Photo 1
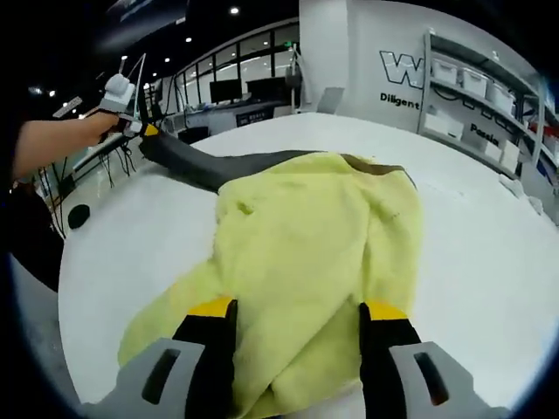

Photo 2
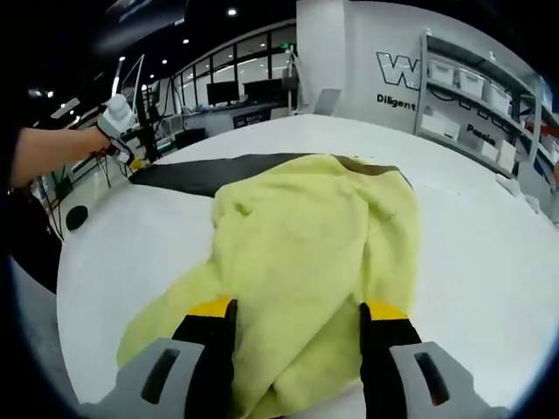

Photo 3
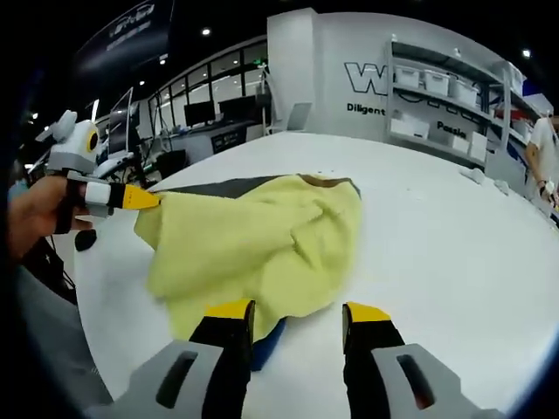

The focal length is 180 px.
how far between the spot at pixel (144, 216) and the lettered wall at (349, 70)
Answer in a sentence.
It comes to 273.9 cm.
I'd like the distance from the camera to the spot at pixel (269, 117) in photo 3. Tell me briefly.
Somewhere near 234.3 cm.
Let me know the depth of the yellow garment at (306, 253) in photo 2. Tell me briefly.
13.6 cm, roughly.
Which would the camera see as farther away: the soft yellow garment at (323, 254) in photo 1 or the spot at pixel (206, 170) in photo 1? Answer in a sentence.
The spot at pixel (206, 170) in photo 1 lies farther out.
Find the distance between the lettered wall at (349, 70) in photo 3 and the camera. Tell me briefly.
Close to 178.2 cm.
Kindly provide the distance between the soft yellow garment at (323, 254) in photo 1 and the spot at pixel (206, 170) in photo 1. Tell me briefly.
~23.4 cm
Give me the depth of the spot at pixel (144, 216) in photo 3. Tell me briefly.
Looks like 16.3 cm.
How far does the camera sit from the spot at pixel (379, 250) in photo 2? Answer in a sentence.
The depth is 13.8 cm.
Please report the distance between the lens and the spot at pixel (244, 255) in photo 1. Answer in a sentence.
The spot at pixel (244, 255) in photo 1 sits about 13.9 cm away.
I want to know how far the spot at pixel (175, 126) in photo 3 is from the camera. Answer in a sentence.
I'd estimate 436.7 cm.
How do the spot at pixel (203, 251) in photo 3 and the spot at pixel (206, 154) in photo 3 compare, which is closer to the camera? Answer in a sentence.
The spot at pixel (203, 251) in photo 3 is in front.
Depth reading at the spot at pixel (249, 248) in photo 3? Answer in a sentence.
That's 19.0 cm.
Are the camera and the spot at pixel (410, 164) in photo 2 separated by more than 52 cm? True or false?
False.
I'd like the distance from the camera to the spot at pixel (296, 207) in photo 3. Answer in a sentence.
Its depth is about 30.4 cm.
